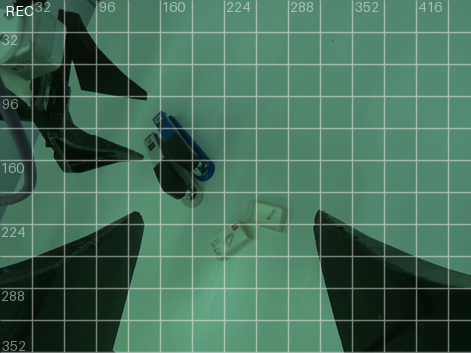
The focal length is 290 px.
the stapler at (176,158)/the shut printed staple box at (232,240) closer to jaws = shut printed staple box
